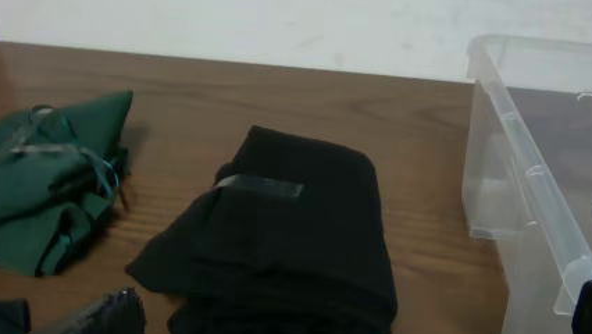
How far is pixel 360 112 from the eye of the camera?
517 millimetres

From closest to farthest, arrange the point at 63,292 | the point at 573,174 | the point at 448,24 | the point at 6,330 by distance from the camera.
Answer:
the point at 6,330, the point at 63,292, the point at 573,174, the point at 448,24

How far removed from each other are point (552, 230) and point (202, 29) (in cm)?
54.4

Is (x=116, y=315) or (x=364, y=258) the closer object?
(x=116, y=315)

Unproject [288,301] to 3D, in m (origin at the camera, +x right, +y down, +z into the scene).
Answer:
(-0.003, 0.071, 0.246)

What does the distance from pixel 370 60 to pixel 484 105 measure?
330 millimetres

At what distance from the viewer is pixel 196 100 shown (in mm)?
537

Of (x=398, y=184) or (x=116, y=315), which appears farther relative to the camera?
(x=398, y=184)

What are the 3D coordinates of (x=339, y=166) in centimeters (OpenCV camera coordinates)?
(3.5, -0.1, 35.0)

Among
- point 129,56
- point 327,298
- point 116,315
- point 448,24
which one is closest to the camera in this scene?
point 116,315

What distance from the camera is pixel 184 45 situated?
0.632 meters

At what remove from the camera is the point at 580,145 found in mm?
356

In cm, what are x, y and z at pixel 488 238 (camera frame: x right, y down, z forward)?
(15.2, 5.7, 34.4)

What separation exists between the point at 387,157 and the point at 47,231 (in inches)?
11.21

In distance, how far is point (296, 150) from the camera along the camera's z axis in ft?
1.180

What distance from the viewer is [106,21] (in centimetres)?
63.4

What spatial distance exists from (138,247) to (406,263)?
0.642 ft

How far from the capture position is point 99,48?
66.0cm

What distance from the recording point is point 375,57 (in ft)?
1.931

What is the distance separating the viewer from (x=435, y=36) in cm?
55.6

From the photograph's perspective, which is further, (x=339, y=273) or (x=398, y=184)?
(x=398, y=184)

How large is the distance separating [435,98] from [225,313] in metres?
0.398

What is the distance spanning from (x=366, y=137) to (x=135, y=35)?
0.367 meters
